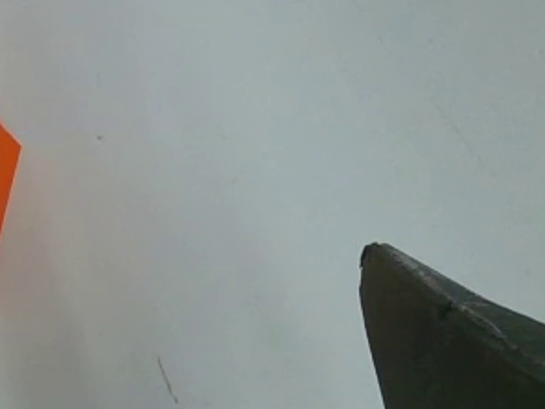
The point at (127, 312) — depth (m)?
0.388

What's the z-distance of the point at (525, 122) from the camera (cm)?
41.2

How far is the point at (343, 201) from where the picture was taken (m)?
0.403

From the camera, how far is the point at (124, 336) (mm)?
385

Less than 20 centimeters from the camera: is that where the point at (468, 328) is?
yep

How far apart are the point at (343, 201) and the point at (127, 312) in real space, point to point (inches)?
5.2

